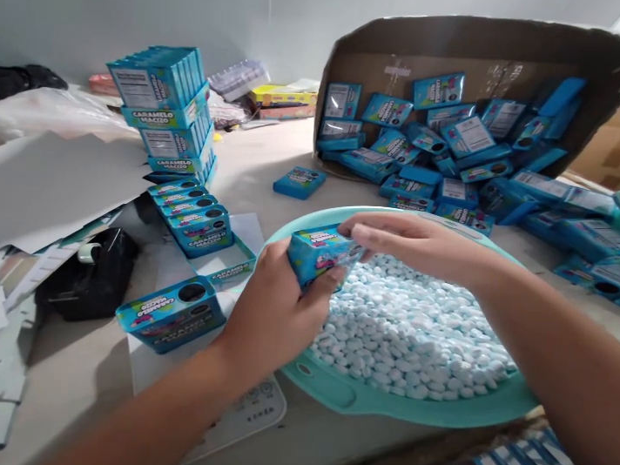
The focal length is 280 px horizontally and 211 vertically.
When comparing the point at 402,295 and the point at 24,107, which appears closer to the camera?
the point at 402,295

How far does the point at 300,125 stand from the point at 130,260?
0.802m

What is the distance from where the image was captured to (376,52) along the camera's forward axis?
0.606m

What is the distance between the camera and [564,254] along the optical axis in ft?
1.731

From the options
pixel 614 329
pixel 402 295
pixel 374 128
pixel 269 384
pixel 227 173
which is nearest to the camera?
pixel 269 384

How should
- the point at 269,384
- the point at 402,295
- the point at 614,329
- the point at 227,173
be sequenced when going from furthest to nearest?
the point at 227,173 > the point at 614,329 > the point at 402,295 > the point at 269,384

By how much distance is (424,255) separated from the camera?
219mm

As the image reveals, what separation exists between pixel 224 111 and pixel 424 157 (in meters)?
0.563

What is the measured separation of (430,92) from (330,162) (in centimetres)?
28.7

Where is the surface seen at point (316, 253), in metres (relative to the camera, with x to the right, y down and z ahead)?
(0.004, 0.021, 0.216)

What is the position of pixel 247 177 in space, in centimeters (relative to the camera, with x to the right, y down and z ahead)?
(-14.6, -16.7, 62.0)

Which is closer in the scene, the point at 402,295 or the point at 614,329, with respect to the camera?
the point at 402,295

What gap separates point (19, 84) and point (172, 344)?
93.2cm

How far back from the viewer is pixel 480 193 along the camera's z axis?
2.000ft

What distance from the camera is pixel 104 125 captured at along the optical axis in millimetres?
484

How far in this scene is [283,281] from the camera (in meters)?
0.212

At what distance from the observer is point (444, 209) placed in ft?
1.809

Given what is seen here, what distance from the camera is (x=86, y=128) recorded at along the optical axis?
46.0 centimetres

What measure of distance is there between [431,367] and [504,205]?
463mm

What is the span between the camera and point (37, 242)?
0.319 m

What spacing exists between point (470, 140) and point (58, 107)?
0.824 metres

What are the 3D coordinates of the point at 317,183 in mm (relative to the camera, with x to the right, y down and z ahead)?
(12, -139, 585)
